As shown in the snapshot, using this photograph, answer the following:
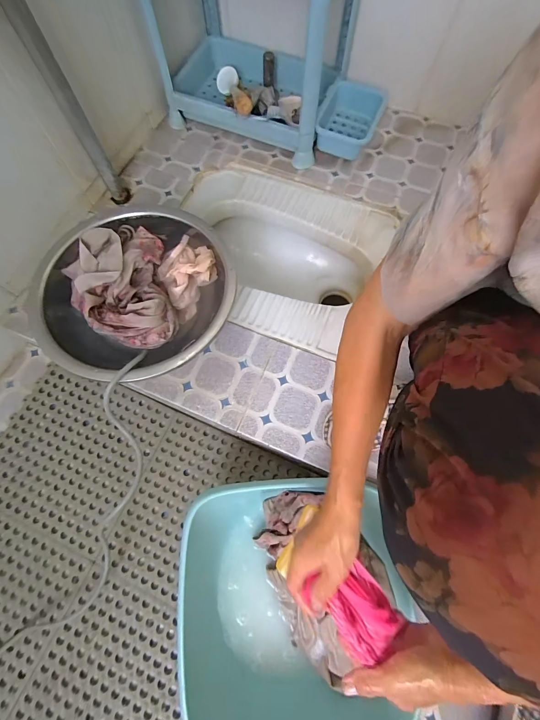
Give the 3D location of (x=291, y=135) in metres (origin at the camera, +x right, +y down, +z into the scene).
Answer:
(0.046, -0.488, 0.691)

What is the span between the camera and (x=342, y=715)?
43.6 cm

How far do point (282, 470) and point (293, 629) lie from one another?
0.782 ft

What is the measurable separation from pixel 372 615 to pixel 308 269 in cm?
65.7

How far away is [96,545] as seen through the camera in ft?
1.863

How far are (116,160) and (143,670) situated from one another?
101.4 centimetres

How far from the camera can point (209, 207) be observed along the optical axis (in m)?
0.731

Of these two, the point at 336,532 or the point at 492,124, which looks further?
the point at 336,532

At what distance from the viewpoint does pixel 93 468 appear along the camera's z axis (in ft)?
2.009

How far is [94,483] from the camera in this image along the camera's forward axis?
0.603 meters

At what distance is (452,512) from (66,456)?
0.690 metres

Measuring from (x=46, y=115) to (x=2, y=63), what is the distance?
8.4cm

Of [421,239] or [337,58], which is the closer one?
[421,239]

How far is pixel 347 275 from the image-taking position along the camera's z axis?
2.507 ft

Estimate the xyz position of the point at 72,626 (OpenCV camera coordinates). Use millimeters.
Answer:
(-327, 443, 528)

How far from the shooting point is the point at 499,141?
0.523 feet

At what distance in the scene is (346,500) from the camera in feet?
1.124

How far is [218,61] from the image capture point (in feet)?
2.674

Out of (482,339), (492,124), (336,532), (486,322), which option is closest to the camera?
(492,124)

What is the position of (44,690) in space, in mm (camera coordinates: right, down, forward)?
(-360, 527, 507)

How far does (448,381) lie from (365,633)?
1.044 ft

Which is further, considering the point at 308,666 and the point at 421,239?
the point at 308,666

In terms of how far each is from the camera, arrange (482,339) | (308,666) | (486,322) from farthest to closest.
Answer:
(308,666), (486,322), (482,339)
